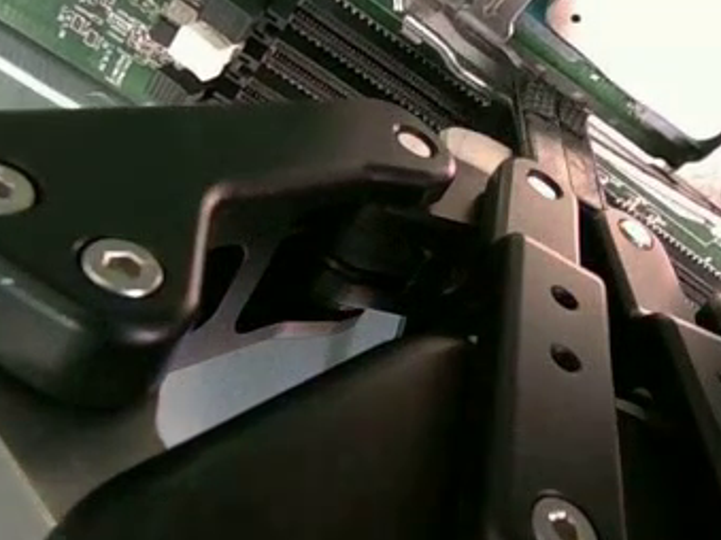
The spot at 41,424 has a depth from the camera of 7.6 cm.
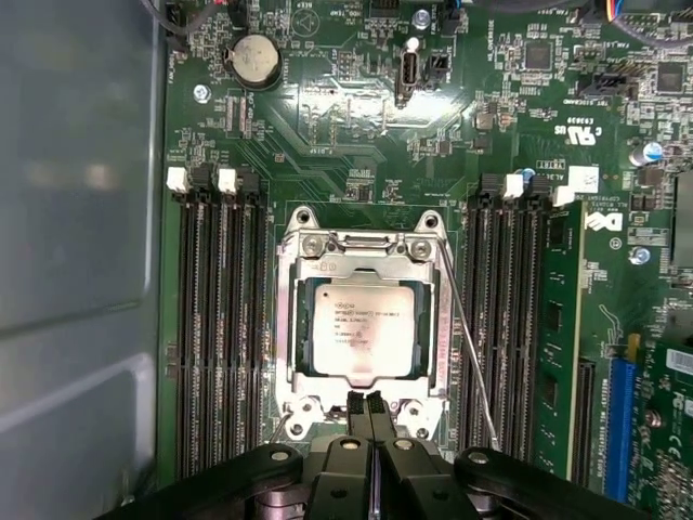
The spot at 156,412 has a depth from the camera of 19.5 cm.
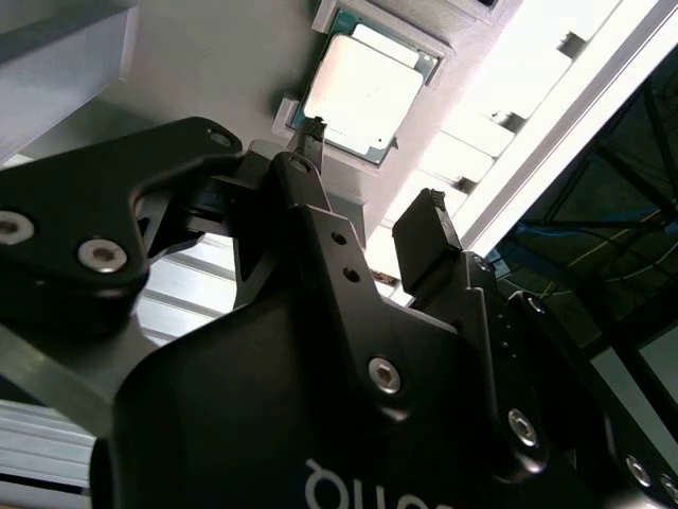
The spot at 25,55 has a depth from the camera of 11.2 cm.
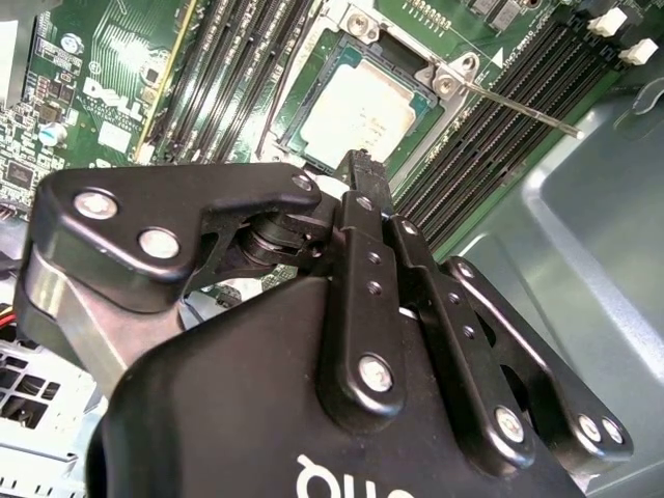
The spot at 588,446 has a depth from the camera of 8.4 cm.
